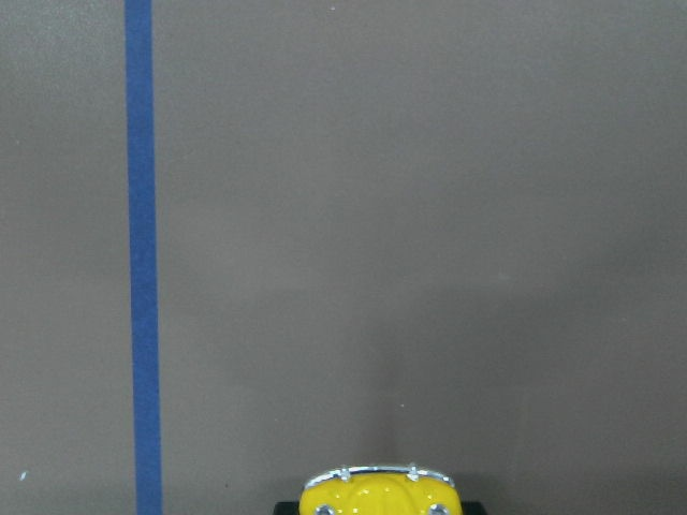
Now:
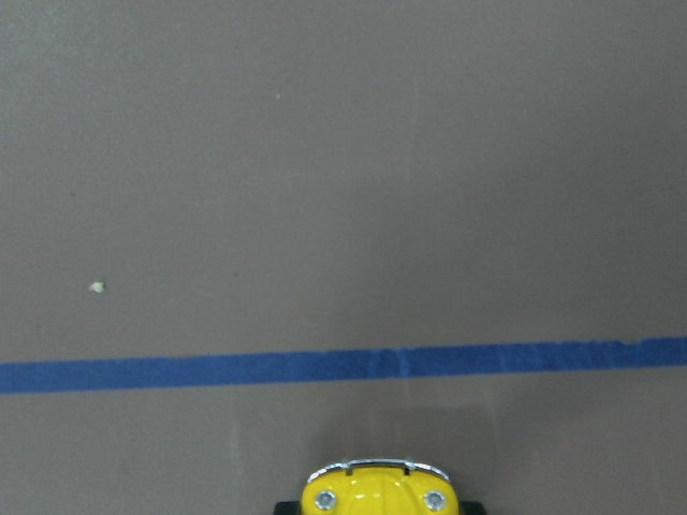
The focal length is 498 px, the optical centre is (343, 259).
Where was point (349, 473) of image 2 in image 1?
moved
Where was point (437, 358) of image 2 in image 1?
out of view
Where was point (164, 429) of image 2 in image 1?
out of view
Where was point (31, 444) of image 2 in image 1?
out of view
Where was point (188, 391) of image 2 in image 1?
out of view
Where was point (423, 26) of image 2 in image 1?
[534, 336]
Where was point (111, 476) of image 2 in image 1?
out of view
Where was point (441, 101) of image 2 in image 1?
[546, 404]
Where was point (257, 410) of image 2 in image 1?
out of view
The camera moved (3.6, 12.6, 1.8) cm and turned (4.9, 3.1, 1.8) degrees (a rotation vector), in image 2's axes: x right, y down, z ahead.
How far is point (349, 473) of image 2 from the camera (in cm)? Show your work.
Match in image 1: it moved, so can't triangulate
Depth: about 14.3 cm
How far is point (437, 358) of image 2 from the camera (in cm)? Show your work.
Match in image 1: out of view, so can't triangulate
Depth: about 17.0 cm
